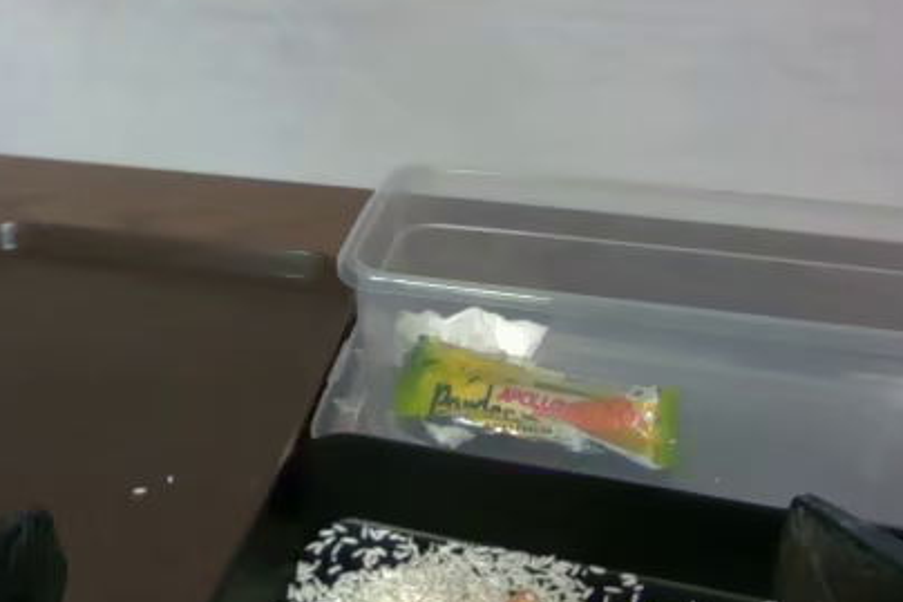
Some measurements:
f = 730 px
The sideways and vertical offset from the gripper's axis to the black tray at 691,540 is 10.9 centimeters right and 12.7 centimeters down.
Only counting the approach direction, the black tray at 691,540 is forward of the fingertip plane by 14.2 centimeters.
